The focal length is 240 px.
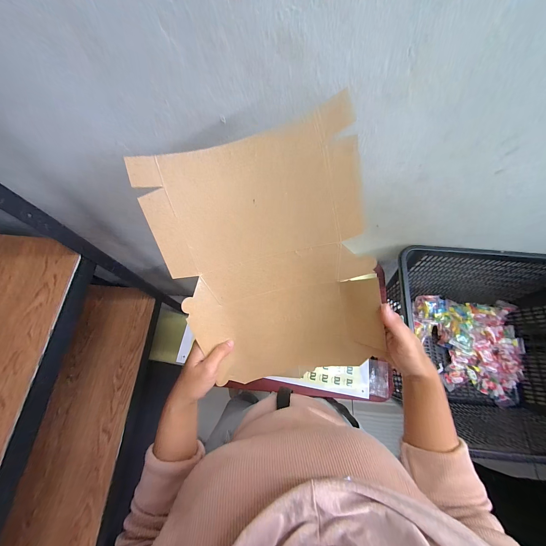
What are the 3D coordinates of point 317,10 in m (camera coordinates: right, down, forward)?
(0.040, -0.240, 0.216)

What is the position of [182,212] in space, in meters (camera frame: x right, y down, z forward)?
(-0.105, -0.071, 0.276)

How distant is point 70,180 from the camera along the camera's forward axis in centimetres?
53.5

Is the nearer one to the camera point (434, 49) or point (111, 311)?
point (434, 49)

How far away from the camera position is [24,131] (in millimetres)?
429

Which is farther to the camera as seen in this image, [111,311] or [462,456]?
[111,311]

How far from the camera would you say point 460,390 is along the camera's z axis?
0.771 meters

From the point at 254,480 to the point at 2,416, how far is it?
0.471 m

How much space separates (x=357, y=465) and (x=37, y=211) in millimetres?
625

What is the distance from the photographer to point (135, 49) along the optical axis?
0.258 metres

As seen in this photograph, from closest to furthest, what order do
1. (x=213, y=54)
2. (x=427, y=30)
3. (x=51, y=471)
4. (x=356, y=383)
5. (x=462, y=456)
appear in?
(x=427, y=30)
(x=213, y=54)
(x=462, y=456)
(x=356, y=383)
(x=51, y=471)

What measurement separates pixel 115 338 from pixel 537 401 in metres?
1.363

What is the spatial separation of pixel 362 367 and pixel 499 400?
541 millimetres

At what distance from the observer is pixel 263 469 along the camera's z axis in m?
0.225

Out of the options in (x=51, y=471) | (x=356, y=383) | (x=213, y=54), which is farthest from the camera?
(x=51, y=471)

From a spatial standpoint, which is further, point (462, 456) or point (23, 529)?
point (23, 529)

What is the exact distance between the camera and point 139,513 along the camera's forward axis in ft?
0.903

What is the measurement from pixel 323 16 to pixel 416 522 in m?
0.417

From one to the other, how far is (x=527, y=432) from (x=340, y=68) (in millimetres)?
1092

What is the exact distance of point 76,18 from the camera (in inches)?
9.47

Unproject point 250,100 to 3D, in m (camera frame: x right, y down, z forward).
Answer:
(-0.028, -0.218, 0.298)

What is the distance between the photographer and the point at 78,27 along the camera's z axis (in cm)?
24.8

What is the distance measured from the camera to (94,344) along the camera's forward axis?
0.800 meters
